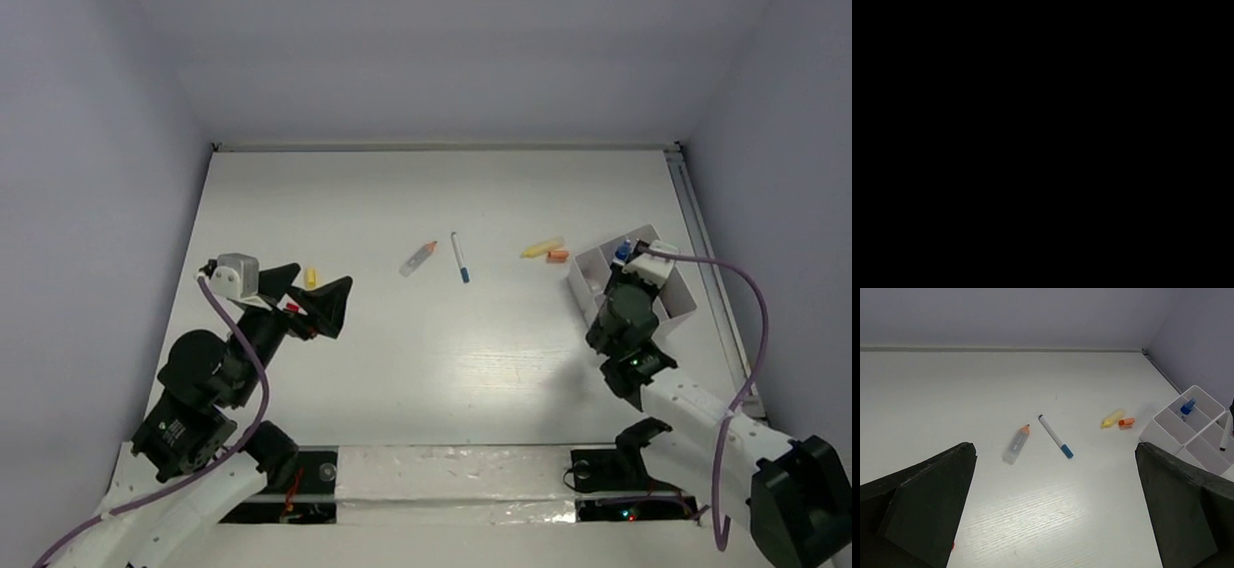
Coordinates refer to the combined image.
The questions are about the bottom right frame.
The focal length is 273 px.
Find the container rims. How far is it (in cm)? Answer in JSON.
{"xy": [1168, 424], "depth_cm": 65.6}
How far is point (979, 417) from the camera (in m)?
0.563
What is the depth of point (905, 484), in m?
0.088
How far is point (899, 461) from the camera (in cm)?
44.7
